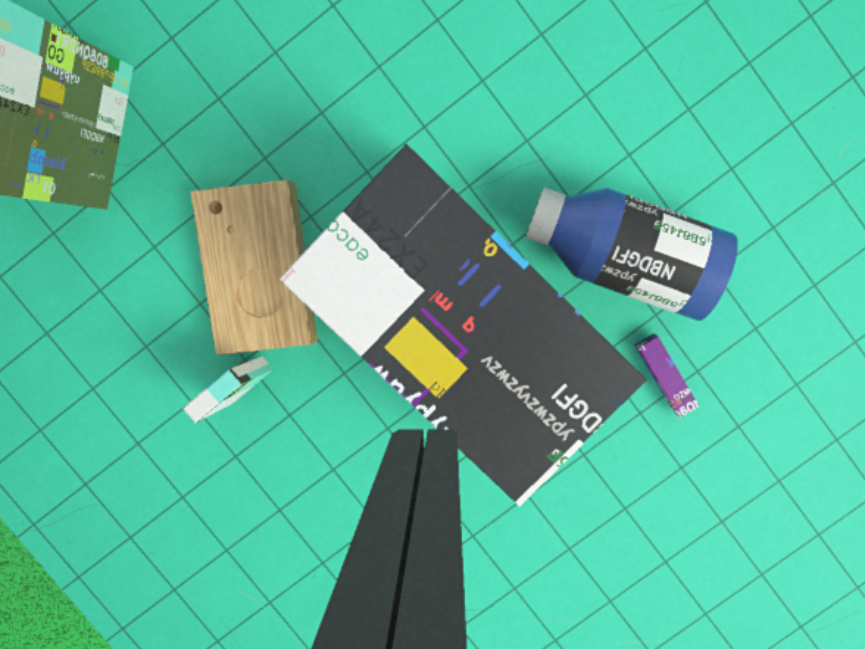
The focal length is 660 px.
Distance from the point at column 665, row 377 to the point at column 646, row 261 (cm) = 8.3
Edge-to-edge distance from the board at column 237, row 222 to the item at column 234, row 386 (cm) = 0.5
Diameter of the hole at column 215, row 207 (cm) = 0.8
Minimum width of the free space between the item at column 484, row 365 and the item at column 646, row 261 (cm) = 1.1
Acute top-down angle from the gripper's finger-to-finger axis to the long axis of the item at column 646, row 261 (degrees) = 20
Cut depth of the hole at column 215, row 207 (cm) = 0.8
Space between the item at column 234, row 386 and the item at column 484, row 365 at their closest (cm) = 6.6
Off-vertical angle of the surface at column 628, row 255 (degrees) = 76
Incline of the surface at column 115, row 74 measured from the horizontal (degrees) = 90
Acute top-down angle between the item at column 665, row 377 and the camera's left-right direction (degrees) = 58
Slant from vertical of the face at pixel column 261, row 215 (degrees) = 90
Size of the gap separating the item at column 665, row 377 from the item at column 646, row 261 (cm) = 1.8
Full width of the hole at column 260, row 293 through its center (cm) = 2.9
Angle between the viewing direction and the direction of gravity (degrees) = 8
